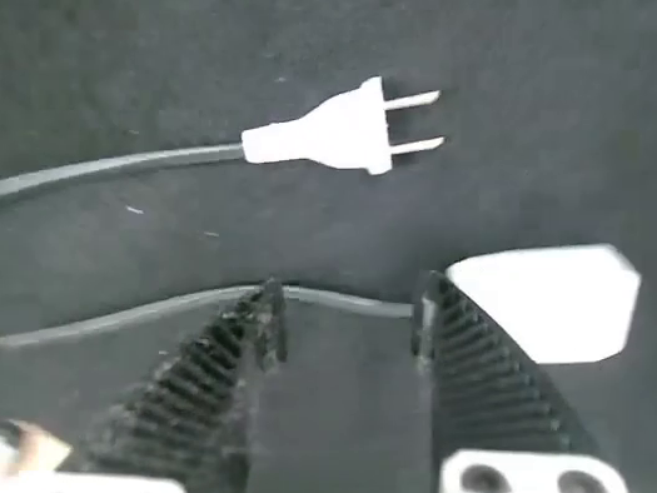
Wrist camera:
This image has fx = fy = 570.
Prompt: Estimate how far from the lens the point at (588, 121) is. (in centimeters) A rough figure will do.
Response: 16 cm.

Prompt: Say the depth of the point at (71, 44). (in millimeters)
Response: 148 mm.

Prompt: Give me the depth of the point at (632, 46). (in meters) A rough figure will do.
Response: 0.15 m.

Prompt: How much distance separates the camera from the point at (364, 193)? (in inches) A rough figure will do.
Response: 7 in.

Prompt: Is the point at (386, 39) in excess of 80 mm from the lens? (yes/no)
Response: Yes.

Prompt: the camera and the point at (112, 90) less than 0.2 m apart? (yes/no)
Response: Yes.

